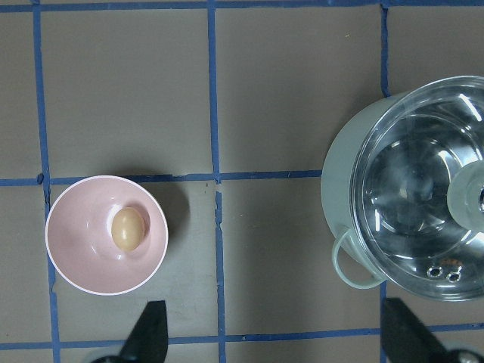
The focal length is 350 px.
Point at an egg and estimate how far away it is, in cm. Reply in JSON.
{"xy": [128, 223], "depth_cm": 46.3}
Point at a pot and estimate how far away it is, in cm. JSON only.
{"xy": [402, 179], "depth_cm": 46.7}
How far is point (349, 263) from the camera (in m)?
0.512
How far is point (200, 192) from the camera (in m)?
0.499
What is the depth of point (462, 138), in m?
0.446
